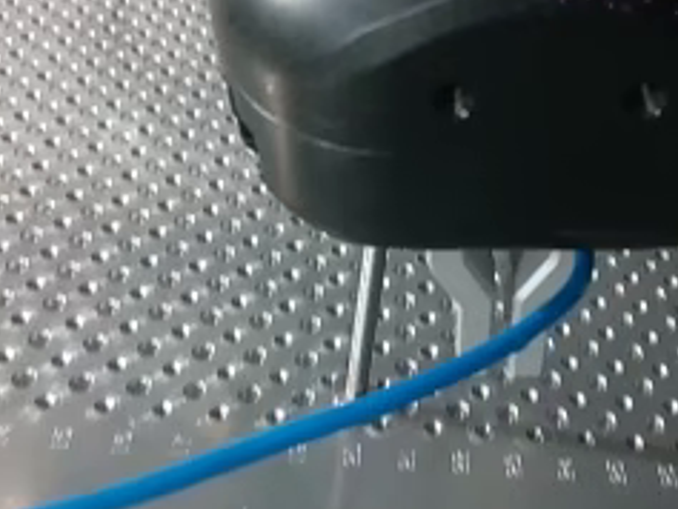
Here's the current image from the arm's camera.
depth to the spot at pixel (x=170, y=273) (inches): 14.9
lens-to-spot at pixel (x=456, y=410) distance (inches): 13.2
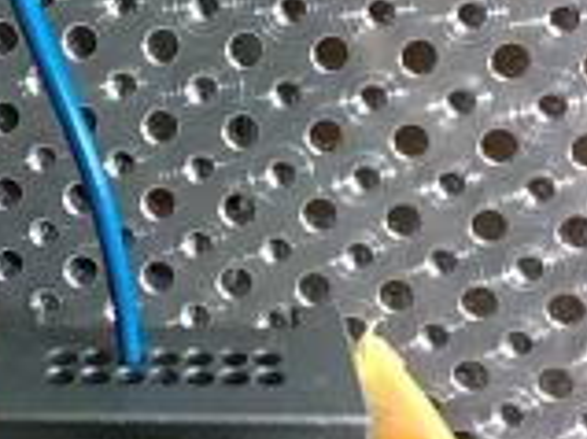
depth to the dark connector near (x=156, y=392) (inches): 4.0
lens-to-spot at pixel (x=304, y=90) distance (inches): 10.5
